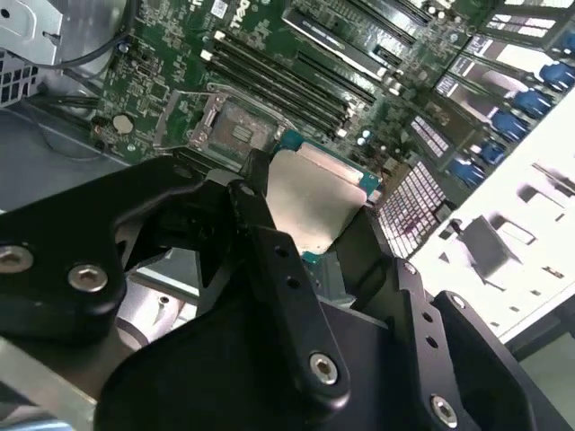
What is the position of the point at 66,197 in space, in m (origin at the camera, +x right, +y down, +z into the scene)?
(-0.046, -0.003, 0.074)

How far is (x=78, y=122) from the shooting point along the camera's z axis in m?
0.388

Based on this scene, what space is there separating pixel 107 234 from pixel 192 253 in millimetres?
285

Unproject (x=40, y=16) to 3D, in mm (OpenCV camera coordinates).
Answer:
(-174, -140, 249)

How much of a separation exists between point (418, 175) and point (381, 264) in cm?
24.5

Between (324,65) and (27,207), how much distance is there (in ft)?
1.051

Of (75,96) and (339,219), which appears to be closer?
(339,219)

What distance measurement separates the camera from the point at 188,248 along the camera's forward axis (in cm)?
10.5

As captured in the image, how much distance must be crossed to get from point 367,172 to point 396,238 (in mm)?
204

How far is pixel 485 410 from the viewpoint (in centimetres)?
8.8

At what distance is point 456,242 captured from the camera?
46.7 centimetres

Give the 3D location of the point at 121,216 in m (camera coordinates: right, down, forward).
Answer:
(-0.036, 0.001, 0.077)

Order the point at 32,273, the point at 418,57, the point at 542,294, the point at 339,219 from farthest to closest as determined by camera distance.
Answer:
the point at 542,294 → the point at 418,57 → the point at 339,219 → the point at 32,273

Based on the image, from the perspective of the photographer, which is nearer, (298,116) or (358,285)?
(358,285)

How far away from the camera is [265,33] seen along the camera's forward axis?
32.7 cm

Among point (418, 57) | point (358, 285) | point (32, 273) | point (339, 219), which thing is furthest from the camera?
point (418, 57)

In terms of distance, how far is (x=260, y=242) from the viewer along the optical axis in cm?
8.5

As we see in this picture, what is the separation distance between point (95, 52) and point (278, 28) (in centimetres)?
16.0

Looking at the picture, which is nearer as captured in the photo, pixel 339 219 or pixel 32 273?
pixel 32 273

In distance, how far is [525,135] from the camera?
0.742 ft

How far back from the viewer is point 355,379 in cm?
7.1

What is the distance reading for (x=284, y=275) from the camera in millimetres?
78

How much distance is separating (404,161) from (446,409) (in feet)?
1.081
